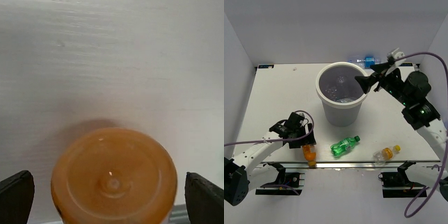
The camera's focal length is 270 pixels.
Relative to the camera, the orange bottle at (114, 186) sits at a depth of fourteen centimetres.
